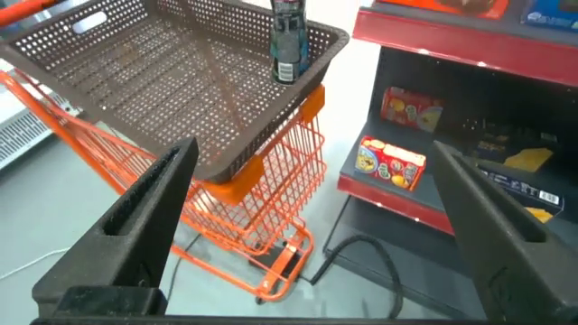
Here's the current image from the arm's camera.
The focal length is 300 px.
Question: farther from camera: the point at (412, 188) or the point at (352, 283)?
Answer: The point at (352, 283)

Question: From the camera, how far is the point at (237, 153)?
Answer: 35.0 cm

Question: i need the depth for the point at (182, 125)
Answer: 50.4 cm

